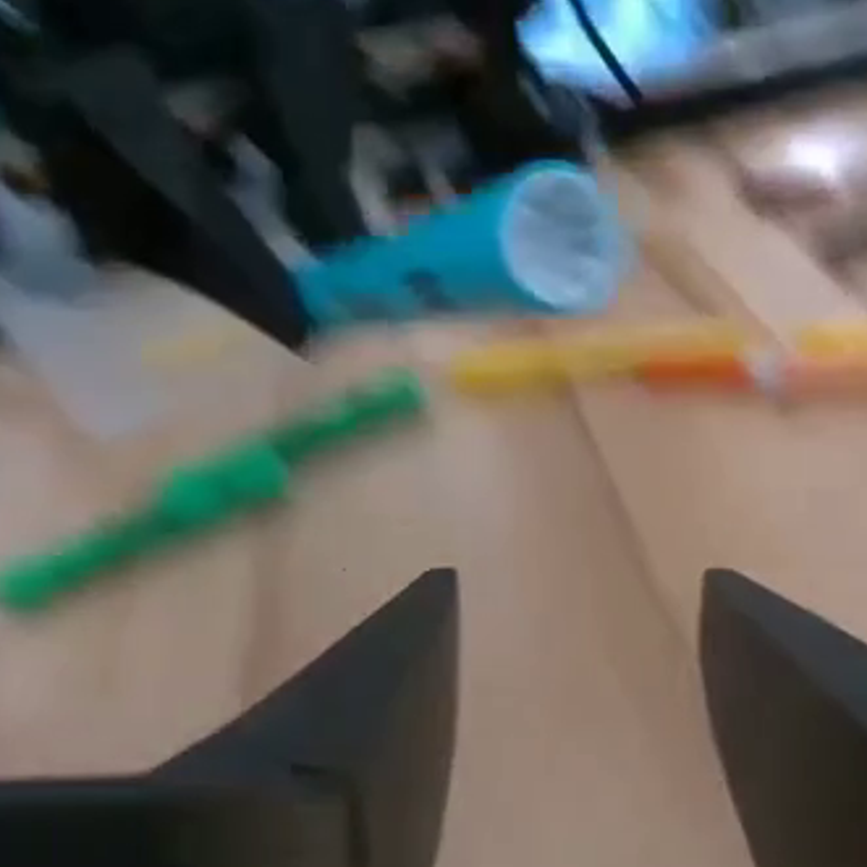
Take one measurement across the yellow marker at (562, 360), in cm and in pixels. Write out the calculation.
Physical span: about 13.0 cm
Edges: (452, 372), (746, 341)
Span in pixels = sqrt((746 - 452)^2 + (372 - 341)^2) = 296 px
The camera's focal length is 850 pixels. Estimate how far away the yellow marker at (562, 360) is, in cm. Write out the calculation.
Distance = focal length * physical span / span in pixels = 850 * 13.0 / 296 = 37.3 cm
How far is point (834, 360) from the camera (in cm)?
34.1
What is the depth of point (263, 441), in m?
0.368
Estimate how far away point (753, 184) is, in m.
0.501
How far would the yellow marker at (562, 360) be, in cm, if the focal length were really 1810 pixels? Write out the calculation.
Distance = focal length * physical span / span in pixels = 1810 * 13.0 / 296 = 79.5 cm
